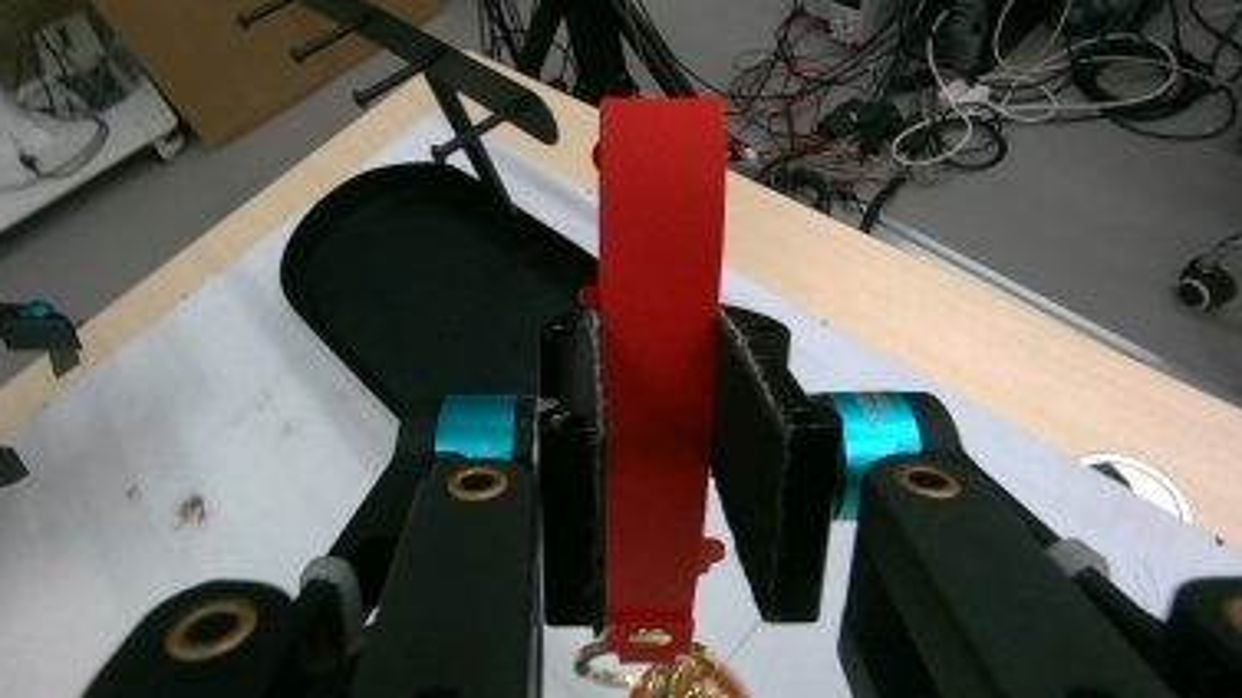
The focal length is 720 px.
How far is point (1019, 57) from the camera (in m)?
1.392
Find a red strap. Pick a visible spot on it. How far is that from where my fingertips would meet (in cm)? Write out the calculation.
Where the fingertips would meet: at (639, 383), depth ≈ 11.2 cm
Red strap: at (653, 327), depth ≈ 9.9 cm
Ahead = object depth - fingertip depth = 9.9 - 11.2 = -1.3 cm
Right of the fingertips ≈ 0.1 cm
Down from the fingertips ≈ -0.8 cm
Distance = √(ahead² + right² + down²) = √((-1.3)² + 0.1² + (-0.8)²) = 1.5 cm
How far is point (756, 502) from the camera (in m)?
0.084
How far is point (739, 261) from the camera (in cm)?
48.2
